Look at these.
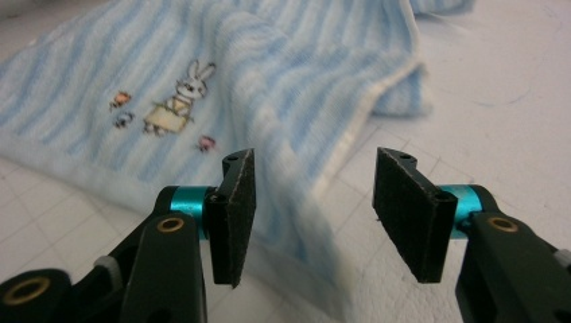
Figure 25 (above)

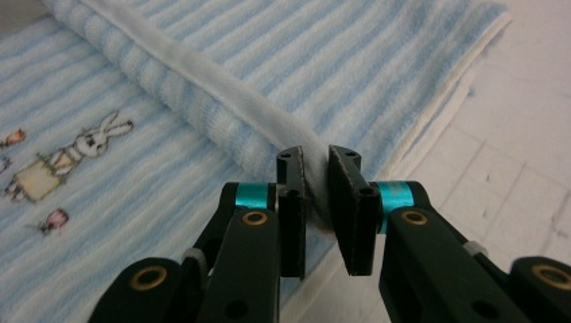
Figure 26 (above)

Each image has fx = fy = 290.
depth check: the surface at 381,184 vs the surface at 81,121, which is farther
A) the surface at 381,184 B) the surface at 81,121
B
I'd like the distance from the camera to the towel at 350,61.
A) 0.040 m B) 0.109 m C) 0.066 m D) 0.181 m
D
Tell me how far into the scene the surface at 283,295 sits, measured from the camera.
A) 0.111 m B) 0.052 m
A
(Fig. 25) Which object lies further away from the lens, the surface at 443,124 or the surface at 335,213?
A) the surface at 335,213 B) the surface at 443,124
B
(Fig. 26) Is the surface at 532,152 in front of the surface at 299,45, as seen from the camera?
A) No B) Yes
B
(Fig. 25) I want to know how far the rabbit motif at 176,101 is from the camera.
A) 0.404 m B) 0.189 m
B
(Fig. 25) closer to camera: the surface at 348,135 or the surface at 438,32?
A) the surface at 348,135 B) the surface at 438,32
A
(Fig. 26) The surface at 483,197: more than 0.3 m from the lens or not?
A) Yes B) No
B
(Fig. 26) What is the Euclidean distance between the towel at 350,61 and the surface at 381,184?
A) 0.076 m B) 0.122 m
B
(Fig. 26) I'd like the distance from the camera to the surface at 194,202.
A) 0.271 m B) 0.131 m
B
